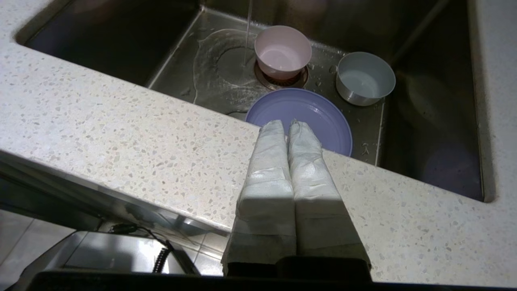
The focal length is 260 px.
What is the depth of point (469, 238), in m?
0.21
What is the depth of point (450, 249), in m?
0.21
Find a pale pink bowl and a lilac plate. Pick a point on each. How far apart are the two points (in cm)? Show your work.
Pale pink bowl: at (282, 45), depth: about 58.5 cm
Lilac plate: at (288, 104), depth: about 52.0 cm
Gap in the image plane: about 14.5 cm
Depth gap = 58.5 - 52.0 = 6.5 cm
Total distance = sqrt(gap in the image plane^2 + depth gap^2) = sqrt(14.5^2 + 6.5^2) = 15.9 cm
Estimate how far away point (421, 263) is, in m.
0.20
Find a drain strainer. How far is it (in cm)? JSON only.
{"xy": [273, 84], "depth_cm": 56.9}
